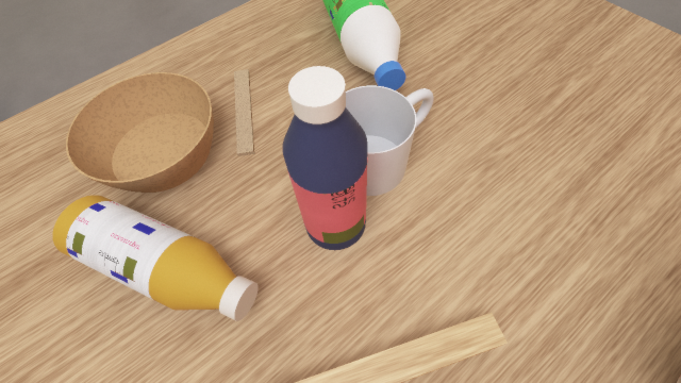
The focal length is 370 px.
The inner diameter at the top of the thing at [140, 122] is 13.1 cm.
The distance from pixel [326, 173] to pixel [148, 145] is 25.8 cm.
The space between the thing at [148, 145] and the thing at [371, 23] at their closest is 15.5 cm.
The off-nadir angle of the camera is 31°.
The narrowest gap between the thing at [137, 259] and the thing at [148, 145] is 1.0 cm.
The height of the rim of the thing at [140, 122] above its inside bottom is 4.3 cm.
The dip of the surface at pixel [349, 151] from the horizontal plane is 66°.
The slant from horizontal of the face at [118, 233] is 4°.
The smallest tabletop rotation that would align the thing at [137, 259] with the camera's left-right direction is 24°.
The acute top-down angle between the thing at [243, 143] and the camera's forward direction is 5°.
